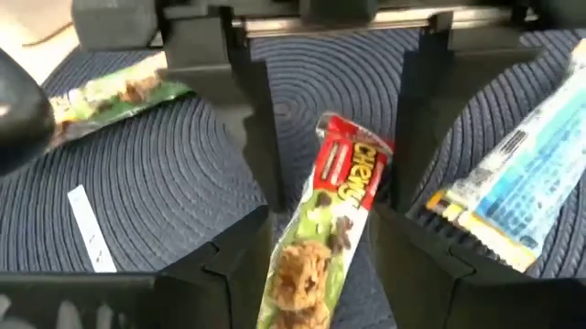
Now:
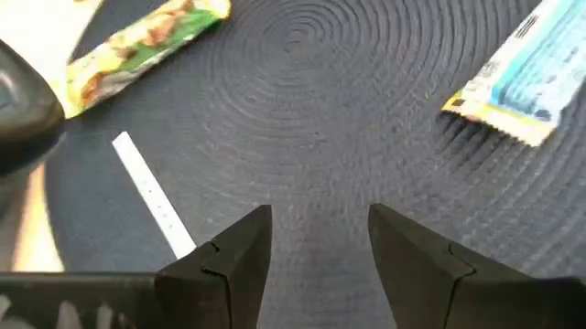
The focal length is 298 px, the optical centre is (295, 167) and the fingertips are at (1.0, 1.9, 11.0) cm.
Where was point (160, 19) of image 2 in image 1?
[142, 75]
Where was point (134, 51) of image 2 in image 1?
[108, 105]
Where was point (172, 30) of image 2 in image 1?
[153, 89]
